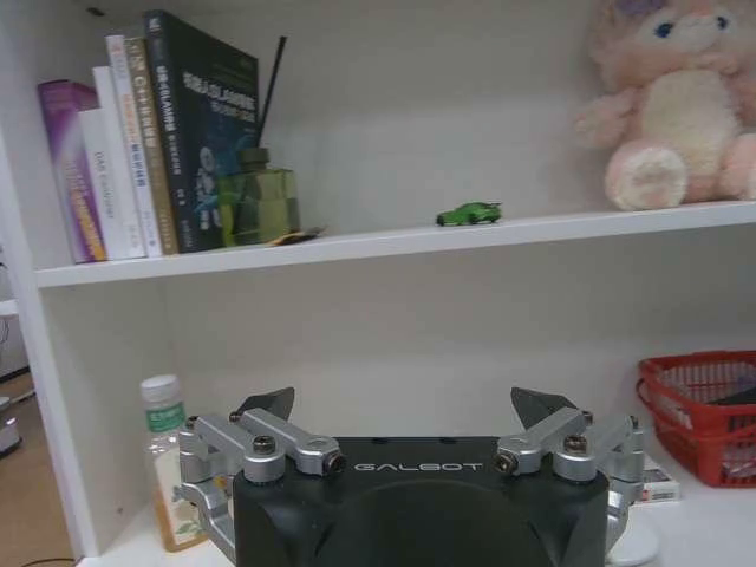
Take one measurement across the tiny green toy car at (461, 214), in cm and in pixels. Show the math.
True span ≈ 7.5 cm
Edge pixels: (437, 217), (500, 210)
Span in the image = √((500 − 437)² + (217 − 210)²) = 63 px
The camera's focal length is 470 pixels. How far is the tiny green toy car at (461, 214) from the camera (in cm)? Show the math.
Depth = focal length × true span / span in the image = 470 × 7.5 / 63 = 56.0 cm
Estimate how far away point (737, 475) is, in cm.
54.7
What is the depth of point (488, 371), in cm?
71.5
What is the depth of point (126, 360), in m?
0.63
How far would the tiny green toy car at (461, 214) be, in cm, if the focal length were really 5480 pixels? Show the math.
Depth = focal length × true span / span in the image = 5480 × 7.5 / 63 = 652.4 cm
